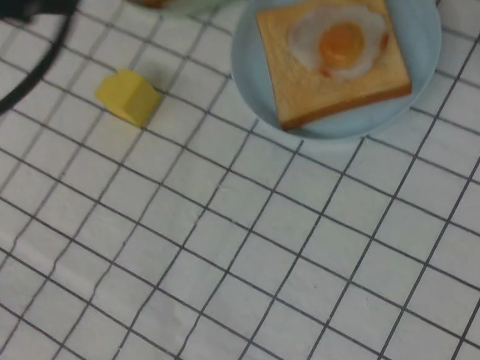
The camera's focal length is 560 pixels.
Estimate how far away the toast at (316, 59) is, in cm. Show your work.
True size ≈ 11.7 cm
Edges: (269, 71), (396, 39)
Apparent size = sqrt((396 - 269)^2 + (71 - 39)^2) = 131 px
Depth = focal length * true size / apparent size = 560 * 11.7 / 131 = 50.0 cm
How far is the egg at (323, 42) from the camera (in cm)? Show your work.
True size ≈ 9.1 cm
Edges: (287, 42), (388, 42)
Apparent size = 388 - 287 = 101 px
Depth = focal length * true size / apparent size = 560 * 9.1 / 101 = 50.5 cm
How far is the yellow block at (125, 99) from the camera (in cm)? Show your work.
True size ≈ 4.2 cm
Edges: (115, 114), (142, 78)
Apparent size = sqrt((142 - 115)^2 + (114 - 78)^2) = 45 px
Depth = focal length * true size / apparent size = 560 * 4.2 / 45 = 52.3 cm
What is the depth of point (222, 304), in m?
0.466
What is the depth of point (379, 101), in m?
0.495
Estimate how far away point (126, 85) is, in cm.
51.3
